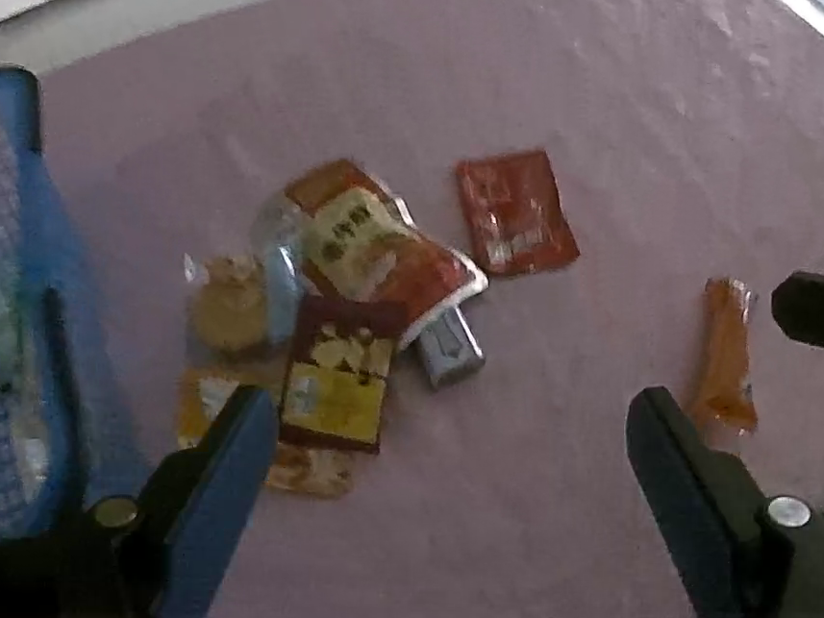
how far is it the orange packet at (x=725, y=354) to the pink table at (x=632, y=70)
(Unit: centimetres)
25.7
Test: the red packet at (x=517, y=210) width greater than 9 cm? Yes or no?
no
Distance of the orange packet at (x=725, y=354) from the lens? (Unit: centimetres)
28.2
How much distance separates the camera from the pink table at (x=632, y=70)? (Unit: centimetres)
44.8
